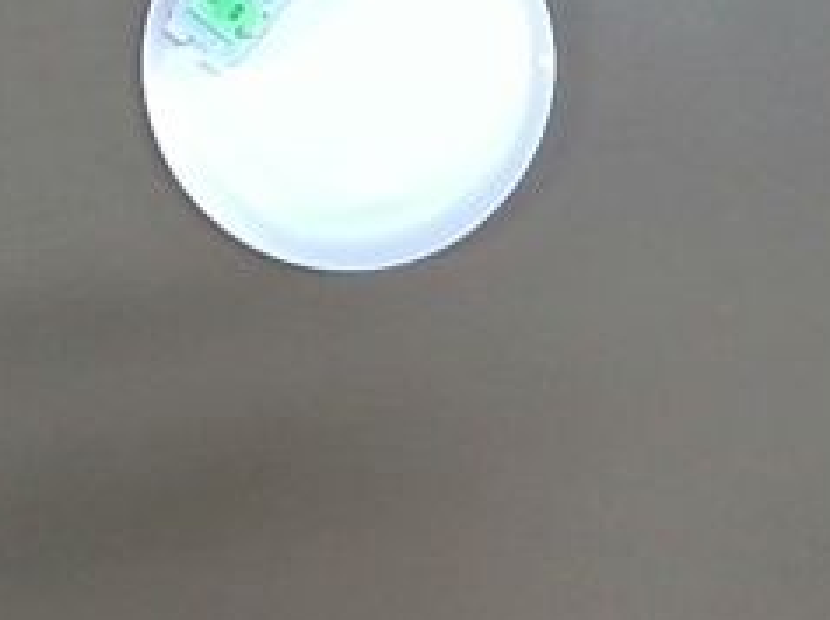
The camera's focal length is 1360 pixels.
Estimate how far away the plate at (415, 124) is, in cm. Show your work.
True span ≈ 18.8 cm
Edge pixels: (141, 64), (558, 64)
Apparent span = 558 - 141 = 417 px
Depth = focal length · true span / apparent span = 1360 · 18.8 / 417 = 61.3 cm
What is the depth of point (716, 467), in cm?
64.0
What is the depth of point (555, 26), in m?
0.619
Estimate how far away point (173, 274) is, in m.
0.634
